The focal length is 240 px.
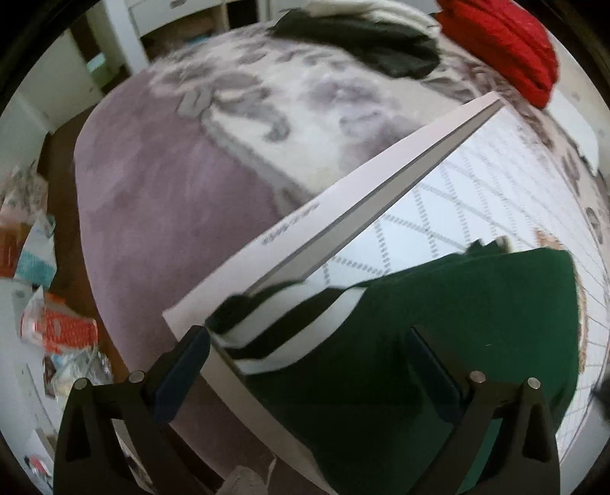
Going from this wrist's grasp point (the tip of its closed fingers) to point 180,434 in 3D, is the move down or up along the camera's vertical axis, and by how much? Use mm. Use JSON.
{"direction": "down", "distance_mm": 132}

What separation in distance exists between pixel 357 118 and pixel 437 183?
0.131 metres

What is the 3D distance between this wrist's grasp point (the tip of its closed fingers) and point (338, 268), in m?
0.075

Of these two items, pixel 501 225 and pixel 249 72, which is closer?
pixel 501 225

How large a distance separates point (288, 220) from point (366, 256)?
0.251 feet

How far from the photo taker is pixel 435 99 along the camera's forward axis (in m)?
0.295

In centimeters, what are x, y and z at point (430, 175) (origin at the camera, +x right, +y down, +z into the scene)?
(14.5, -9.4, 22.9)

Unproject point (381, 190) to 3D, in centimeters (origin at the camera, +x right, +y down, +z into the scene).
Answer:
(7.9, -6.7, 22.3)

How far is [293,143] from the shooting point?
0.242m

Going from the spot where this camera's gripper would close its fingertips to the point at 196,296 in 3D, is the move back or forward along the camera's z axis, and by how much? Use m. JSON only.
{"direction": "forward", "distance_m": 0.057}

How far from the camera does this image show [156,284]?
0.189 meters

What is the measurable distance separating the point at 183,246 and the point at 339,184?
164 mm

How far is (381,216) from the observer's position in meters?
0.214

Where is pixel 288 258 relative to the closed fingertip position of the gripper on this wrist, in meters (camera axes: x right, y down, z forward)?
(-0.013, -0.033, 0.070)

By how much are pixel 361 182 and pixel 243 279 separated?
0.486ft

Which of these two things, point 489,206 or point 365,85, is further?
point 365,85

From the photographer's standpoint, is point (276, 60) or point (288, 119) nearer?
point (288, 119)

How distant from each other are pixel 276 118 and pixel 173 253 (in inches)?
7.89

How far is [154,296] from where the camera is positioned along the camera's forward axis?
7.30 inches

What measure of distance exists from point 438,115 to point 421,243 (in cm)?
25.0

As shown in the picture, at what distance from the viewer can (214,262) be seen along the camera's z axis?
19.7 centimetres

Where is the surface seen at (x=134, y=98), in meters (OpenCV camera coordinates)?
(-0.341, -0.318, 0.290)

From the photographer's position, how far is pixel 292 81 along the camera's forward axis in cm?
28.9

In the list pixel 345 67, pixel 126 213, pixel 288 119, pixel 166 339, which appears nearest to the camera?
pixel 166 339

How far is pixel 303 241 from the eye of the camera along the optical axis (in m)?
0.205

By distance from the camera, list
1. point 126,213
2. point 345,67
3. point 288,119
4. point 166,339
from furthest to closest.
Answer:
point 345,67 → point 288,119 → point 126,213 → point 166,339

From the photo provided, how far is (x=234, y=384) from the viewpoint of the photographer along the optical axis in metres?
0.167
